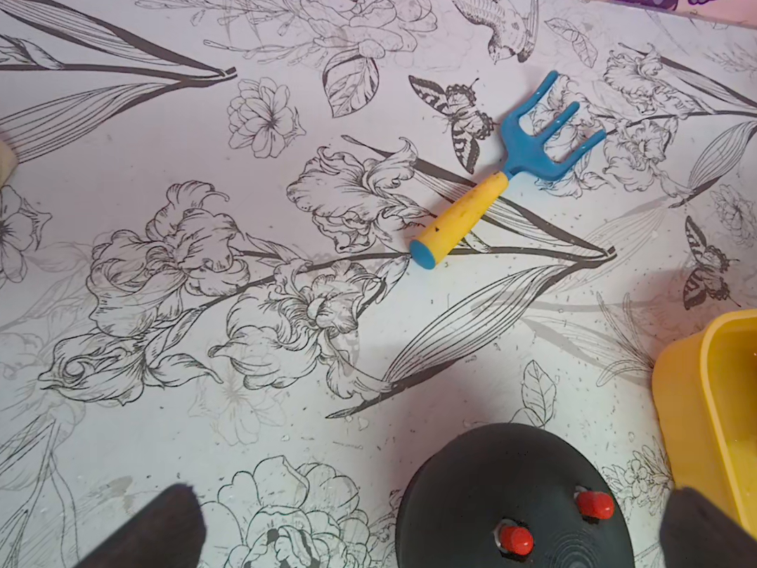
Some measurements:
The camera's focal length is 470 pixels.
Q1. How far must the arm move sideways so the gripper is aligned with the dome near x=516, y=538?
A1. Should be 3.4 cm right.

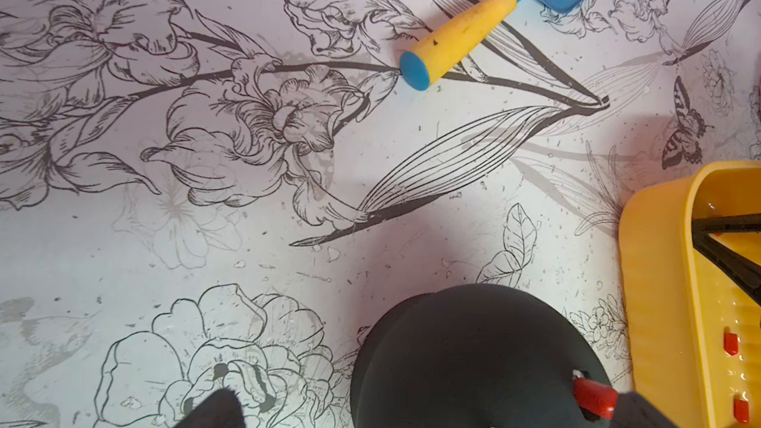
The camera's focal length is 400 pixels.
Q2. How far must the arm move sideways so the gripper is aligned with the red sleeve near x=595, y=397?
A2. Should be 5.9 cm right.

